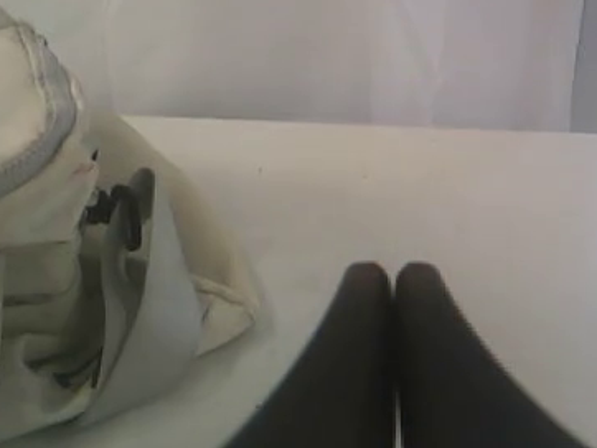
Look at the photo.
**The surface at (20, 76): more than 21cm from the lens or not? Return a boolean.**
True

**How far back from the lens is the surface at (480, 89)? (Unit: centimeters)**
About 79cm.

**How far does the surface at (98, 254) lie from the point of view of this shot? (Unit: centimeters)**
About 44cm.

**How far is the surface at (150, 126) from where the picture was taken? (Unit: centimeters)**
About 76cm.

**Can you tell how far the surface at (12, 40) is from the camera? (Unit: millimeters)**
About 500mm.

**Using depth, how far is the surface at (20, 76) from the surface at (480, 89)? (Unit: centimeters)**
About 48cm.

